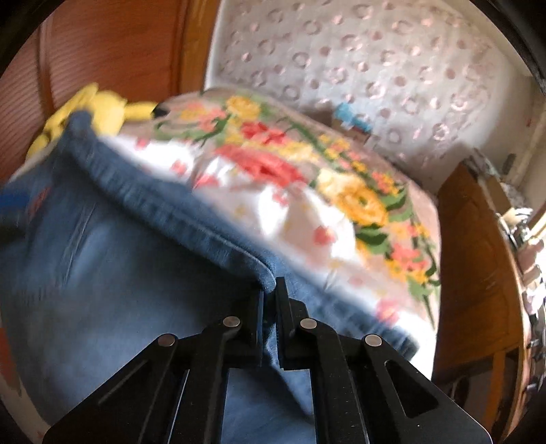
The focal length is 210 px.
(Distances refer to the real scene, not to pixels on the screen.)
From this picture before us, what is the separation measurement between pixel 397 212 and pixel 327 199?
0.35 m

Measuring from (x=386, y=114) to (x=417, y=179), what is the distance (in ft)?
2.04

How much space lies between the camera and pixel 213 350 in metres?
0.06

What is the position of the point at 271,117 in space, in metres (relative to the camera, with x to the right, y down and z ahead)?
(0.020, -0.553, 0.970)

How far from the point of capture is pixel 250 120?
36.27 inches

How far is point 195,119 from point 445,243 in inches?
69.18

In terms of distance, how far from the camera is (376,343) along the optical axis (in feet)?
0.21

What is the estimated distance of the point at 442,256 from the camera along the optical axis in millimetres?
1106

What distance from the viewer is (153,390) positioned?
0.04 meters

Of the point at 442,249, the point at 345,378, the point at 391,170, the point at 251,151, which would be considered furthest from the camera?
the point at 442,249

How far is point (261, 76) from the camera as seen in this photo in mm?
1515

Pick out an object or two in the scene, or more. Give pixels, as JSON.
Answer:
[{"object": "pants", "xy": [102, 256]}]

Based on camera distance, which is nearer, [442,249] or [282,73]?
[442,249]

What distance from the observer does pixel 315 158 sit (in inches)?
32.97

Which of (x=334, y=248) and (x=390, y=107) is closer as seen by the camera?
(x=334, y=248)

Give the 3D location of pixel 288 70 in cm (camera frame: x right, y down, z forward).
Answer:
(17.2, -129.5, 139.3)

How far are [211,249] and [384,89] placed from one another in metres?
1.77

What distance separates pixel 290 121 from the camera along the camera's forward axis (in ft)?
3.25
